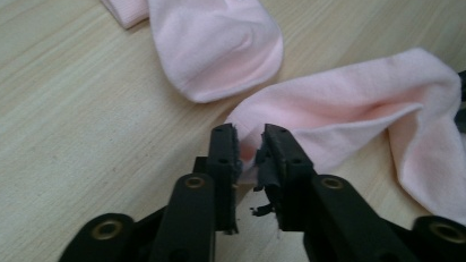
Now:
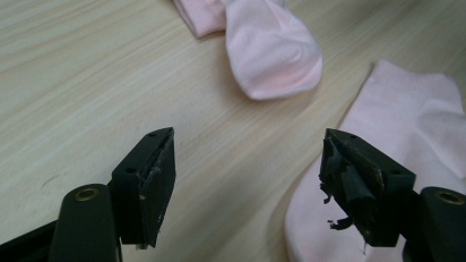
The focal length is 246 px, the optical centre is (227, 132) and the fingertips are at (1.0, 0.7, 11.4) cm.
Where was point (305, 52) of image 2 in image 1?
[258, 35]
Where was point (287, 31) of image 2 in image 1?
[236, 9]
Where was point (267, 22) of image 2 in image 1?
out of view
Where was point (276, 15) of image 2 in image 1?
out of view
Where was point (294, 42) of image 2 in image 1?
[243, 23]
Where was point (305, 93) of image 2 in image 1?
[262, 85]
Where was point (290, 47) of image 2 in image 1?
[236, 31]
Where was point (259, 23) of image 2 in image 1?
[197, 2]
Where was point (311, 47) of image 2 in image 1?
[266, 26]
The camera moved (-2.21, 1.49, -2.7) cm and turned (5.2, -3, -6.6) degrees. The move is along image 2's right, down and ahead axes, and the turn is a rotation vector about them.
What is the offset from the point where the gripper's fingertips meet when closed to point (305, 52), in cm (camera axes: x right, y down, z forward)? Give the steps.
In image 1: (258, 35)
Lens distortion: small
Without the rotation = (258, 35) rotated by (-5.2, 3, 6.6) degrees = (280, 64)
Parallax in x = 280 - 305 = -25 px
Pixels from centre = 280 - 227 = 53 px
Depth = (focal length * move right - pixels from centre * move ahead) / parallax = (246 * (-2.21) - 53 * (-2.7)) / (-25) = (-543.66 - (-143.1)) / (-25) = -400.56 / (-25) = 16.0 cm
Right of the camera = (x - centre x) * depth / focal length = (305 - 227) * 16.0 / 246 = 5.1 cm
Down from the camera = (y - centre y) * depth / focal length = (52 - 132) * 16.0 / 246 = -5.2 cm
From the fingertips = (right, down, depth) - fingertips = (5.1, -5.2, 16.0) - (1.0, 0.7, 11.4) = (4.1, -5.9, 4.6) cm
Would closing now pinch that exact spot? no
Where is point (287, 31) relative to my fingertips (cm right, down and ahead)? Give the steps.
In image 1: (236, 9)
Lens distortion: small
Without the rotation = (236, 9) rotated by (-5.2, 3, 6.6) degrees = (261, 38)
Parallax in x = 261 - 287 = -26 px
Pixels from centre = 261 - 227 = 34 px
Depth = (focal length * move right - pixels from centre * move ahead) / parallax = (246 * (-2.21) - 34 * (-2.7)) / (-26) = (-543.66 - (-91.8)) / (-26) = -451.86 / (-26) = 17.4 cm
Right of the camera = (x - centre x) * depth / focal length = (287 - 227) * 17.4 / 246 = 4.2 cm
Down from the camera = (y - centre y) * depth / focal length = (31 - 132) * 17.4 / 246 = -7.1 cm
From the fingertips = (right, down, depth) - fingertips = (4.2, -7.1, 17.4) - (1.0, 0.7, 11.4) = (3.2, -7.8, 6.0) cm
Would closing now pinch that exact spot? no
